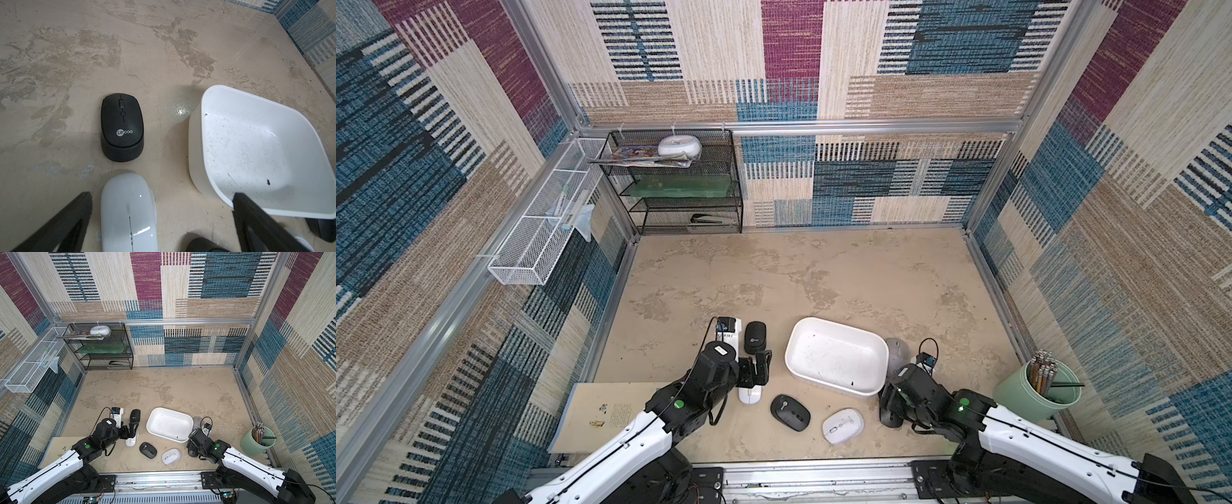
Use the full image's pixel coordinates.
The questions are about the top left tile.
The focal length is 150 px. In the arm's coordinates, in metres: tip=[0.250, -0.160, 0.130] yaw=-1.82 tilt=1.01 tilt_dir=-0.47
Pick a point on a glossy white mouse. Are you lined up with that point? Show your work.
Glossy white mouse: pixel (129, 214)
Where the gripper would land if lowered vertically: (140, 201)
Offset right in the image ≈ -0.011 m
Offset up in the image ≈ -0.011 m
Image right, in the arm's axes = (cos(yaw), sin(yaw)) = (cos(-1.82), sin(-1.82)) = (-0.247, -0.969)
Image up, in the arm's axes = (-sin(yaw), cos(yaw)) = (0.969, -0.247)
Move = offset right × image right + offset up × image up = -0.011 × (-0.247, -0.969) + (-0.011) × (0.969, -0.247) = (-0.008, 0.013) m
Target = tip + move = (0.250, -0.160) + (-0.008, 0.013) = (0.242, -0.147) m
Length of the move = √((-0.008)² + 0.013²) = 0.015 m
Lined up (within 0.02 m)? 0.015 < 0.02, so yes
